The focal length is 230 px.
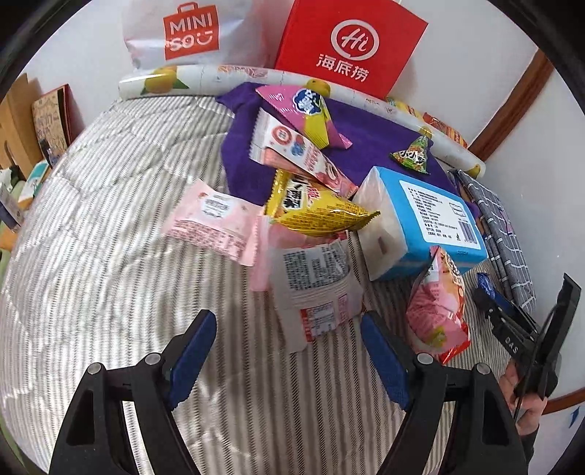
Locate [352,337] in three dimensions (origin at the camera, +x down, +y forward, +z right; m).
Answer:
(0.063, 0.157, 0.049)

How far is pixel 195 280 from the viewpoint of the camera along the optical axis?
0.15 m

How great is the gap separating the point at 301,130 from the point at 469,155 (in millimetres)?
510

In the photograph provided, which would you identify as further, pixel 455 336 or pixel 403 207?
pixel 403 207

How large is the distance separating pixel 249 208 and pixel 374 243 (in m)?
0.11

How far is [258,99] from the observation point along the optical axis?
21.3 centimetres

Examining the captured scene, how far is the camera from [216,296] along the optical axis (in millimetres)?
146

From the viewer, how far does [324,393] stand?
13.3 cm

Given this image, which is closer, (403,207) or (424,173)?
(403,207)

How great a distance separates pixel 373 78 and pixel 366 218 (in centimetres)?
35.7

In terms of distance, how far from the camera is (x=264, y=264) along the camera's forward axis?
0.14 meters

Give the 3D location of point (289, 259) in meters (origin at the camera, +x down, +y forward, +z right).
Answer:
(0.003, 0.134, 0.000)

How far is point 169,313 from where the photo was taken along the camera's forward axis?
131mm

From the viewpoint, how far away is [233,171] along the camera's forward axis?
17.2cm

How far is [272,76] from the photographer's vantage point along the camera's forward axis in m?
0.26

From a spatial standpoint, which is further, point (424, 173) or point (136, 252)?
point (424, 173)

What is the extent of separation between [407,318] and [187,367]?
0.14m
